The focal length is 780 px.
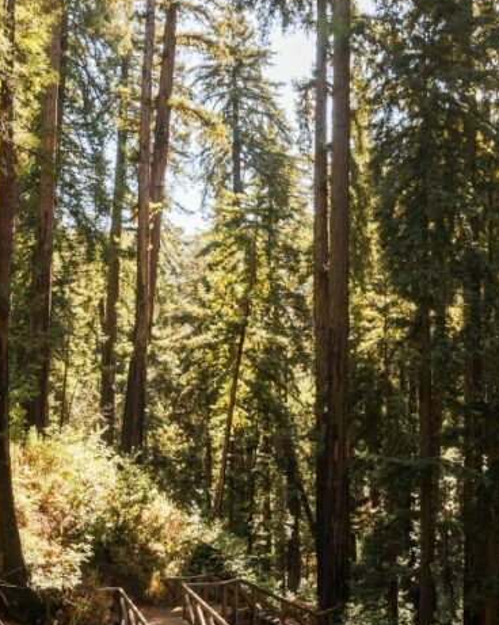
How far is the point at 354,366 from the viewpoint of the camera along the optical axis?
910 inches

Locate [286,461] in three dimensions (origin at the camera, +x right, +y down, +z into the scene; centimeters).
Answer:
(132, 526, 2842)

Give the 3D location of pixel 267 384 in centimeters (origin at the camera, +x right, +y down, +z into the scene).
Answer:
(60, 236, 2652)

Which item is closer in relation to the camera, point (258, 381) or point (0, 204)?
point (0, 204)

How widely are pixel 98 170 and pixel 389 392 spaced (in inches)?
425

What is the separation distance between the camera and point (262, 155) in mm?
30014

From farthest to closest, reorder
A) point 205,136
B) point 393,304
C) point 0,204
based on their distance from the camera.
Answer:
point 205,136, point 393,304, point 0,204

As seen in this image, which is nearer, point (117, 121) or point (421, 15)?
point (421, 15)

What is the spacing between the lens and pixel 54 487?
16513 mm

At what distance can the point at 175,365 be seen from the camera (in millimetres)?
32859

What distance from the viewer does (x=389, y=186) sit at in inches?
615

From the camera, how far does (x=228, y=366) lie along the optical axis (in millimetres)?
26292

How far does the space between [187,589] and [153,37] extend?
14.3 m

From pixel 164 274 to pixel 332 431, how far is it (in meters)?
19.5

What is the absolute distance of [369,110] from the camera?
60.8ft

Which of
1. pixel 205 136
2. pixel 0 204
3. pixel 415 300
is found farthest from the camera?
pixel 205 136

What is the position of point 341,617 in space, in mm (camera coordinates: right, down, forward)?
(1790, 5960, 15889)

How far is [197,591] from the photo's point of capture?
17454 millimetres

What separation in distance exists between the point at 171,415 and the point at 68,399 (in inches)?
310

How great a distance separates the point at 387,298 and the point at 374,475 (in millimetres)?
4831

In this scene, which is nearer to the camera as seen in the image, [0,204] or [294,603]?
[0,204]

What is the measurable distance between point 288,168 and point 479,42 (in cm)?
1484

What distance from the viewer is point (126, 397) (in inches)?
804
